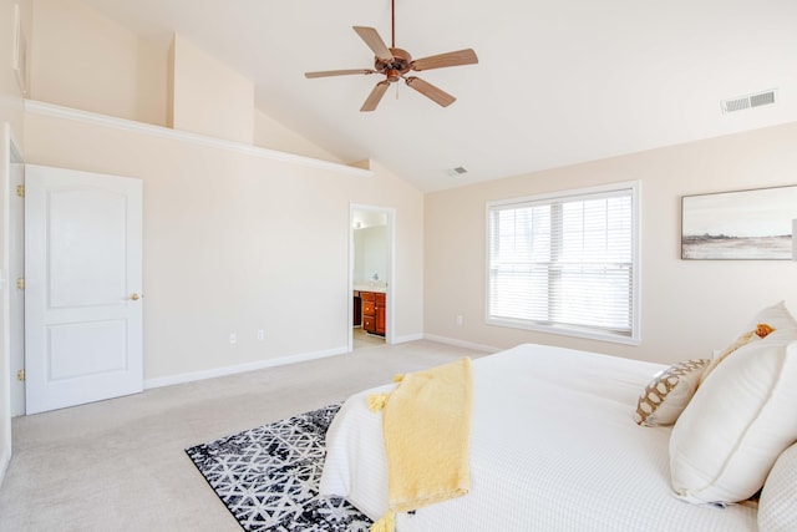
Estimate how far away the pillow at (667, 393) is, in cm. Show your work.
Endpoints: (690, 360), (645, 426)
True size ≈ 33.3 cm
Size in the image = √((690 - 645)² + (426 - 360)²) = 80 px
Focal length ≈ 390 px
Distance = focal length · true size / size in the image = 390 · 33.3 / 80 = 162.3 cm
